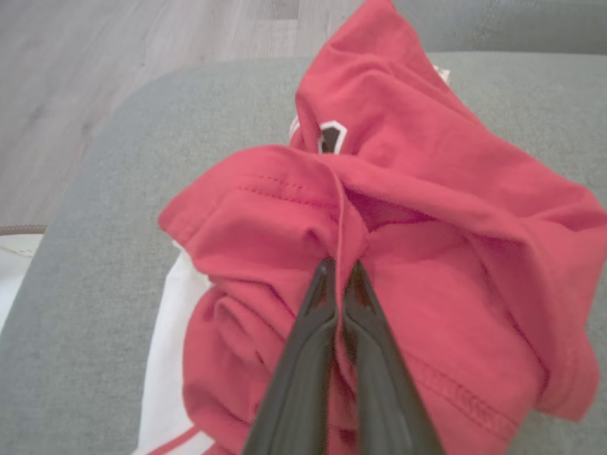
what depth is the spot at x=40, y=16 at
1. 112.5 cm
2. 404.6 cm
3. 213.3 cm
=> 1
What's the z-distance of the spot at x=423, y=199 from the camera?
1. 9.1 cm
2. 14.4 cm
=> 1
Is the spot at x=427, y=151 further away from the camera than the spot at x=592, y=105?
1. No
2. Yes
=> 1
